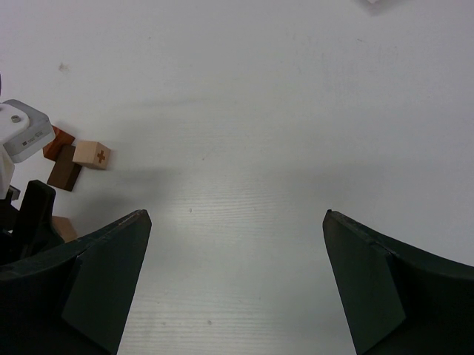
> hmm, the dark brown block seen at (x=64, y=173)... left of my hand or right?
left
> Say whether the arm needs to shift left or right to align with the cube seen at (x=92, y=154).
left
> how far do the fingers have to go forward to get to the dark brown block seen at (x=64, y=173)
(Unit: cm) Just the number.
16.9
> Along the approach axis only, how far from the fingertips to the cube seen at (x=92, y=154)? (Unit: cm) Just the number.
17.7
